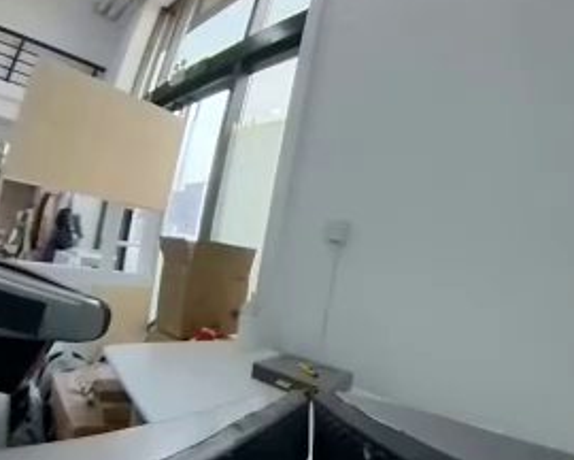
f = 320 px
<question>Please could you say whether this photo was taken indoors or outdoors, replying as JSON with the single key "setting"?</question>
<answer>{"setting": "indoors"}</answer>
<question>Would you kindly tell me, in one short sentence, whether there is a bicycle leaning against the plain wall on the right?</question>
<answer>No, there is no bicycle leaning against that wall.</answer>
<question>Report the depth value at pixel [200, 109].</question>
<answer>approximately 281 cm</answer>
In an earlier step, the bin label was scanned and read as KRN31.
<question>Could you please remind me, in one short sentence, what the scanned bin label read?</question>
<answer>The bin label read KRN31.</answer>
<question>Need depth of the spot at [300, 375] from the camera.</question>
<answer>approximately 82 cm</answer>
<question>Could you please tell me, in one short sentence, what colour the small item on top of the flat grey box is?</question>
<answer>The small item on top of the grey box is yellow.</answer>
<question>whats closer to the camera pixel [251, 81] or pixel [35, 292]</question>
<answer>pixel [35, 292]</answer>
<question>Of pixel [98, 13] and pixel [145, 235], which has the smaller depth?</question>
<answer>pixel [145, 235]</answer>
